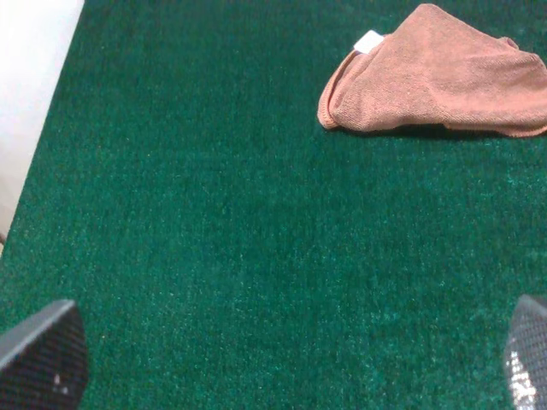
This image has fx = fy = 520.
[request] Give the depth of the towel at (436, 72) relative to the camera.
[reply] 459mm
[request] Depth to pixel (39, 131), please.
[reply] 522mm
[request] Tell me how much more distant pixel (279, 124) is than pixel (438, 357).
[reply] 115mm
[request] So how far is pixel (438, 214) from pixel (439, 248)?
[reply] 30mm
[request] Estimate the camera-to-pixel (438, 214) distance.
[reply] 420mm
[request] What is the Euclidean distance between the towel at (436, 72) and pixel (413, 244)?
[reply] 160mm
